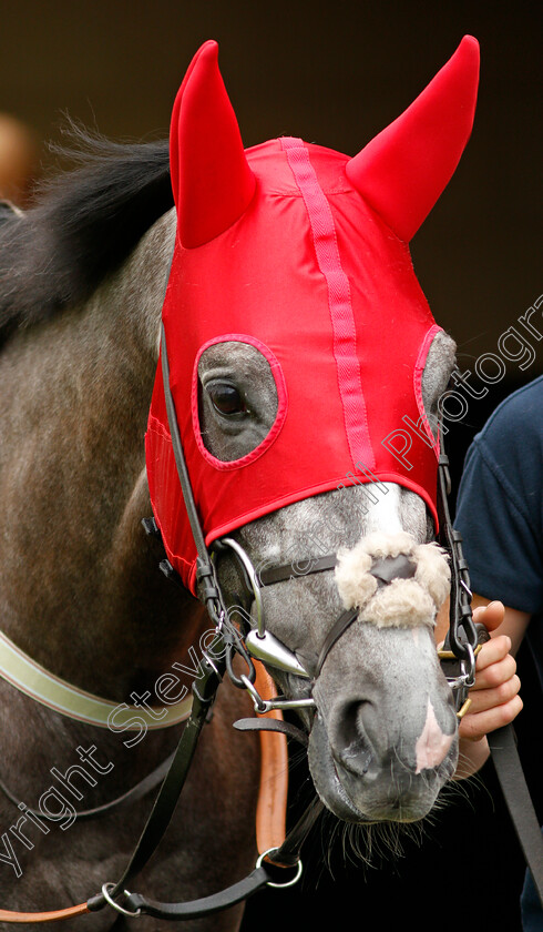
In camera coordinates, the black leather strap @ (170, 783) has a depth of 4.5 ft.
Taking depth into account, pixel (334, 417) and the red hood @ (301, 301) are 0.3 ft apart.
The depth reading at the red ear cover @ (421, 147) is 4.2 ft.
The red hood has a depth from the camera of 3.9 ft.
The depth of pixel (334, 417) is 3.8 ft.
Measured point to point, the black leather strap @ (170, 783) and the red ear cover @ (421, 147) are 2.1 ft apart.
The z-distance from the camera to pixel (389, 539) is 3.7 ft.
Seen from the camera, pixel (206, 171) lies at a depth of 4.0 ft.
